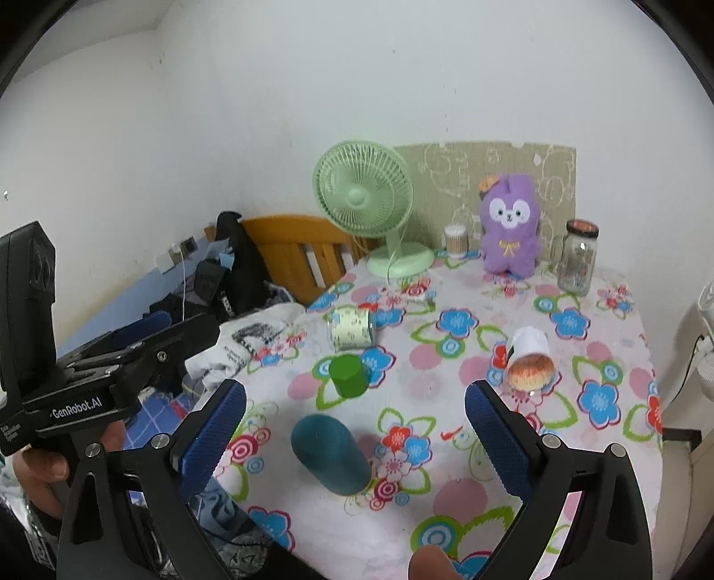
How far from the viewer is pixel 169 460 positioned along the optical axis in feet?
0.196

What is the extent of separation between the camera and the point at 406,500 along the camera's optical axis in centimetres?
24.4

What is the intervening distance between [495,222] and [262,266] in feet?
3.046

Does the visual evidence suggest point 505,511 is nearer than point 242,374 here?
Yes

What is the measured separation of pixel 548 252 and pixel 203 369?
0.962 meters

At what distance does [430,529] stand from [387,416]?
0.169 meters

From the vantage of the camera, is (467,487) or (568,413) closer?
(467,487)

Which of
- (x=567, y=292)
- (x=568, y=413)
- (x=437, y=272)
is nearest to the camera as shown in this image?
(x=568, y=413)

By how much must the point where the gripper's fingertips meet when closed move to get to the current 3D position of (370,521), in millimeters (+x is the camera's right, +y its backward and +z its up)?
(15, -102, -199)

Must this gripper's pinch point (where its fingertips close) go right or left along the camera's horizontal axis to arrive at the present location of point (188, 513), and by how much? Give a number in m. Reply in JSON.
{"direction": "left", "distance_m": 0.042}

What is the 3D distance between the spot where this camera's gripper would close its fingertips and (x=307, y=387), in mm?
321

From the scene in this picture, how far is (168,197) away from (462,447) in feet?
4.976

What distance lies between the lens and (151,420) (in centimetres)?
80.2

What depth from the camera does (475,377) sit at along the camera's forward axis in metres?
0.361

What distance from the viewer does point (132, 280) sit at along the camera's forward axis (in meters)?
1.006

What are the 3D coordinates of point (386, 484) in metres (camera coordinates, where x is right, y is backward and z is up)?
(0.036, -0.268, -0.207)

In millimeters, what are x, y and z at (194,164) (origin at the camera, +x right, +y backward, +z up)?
(-796, -1063, 698)

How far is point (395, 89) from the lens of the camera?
50.6 centimetres

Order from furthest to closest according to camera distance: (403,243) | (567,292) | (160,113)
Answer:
1. (160,113)
2. (403,243)
3. (567,292)

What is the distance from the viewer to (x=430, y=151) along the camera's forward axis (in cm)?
57.3

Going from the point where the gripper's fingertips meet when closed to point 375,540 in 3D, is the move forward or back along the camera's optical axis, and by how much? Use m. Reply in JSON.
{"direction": "forward", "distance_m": 0.081}

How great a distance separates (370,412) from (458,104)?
25.30 inches

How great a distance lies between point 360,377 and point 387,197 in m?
0.338

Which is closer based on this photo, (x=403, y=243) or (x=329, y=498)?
(x=329, y=498)

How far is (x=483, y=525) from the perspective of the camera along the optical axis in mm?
193

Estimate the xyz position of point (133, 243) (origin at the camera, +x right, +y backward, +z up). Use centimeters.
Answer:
(-106.6, -97.6, 29.9)

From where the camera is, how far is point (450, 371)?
0.384 metres
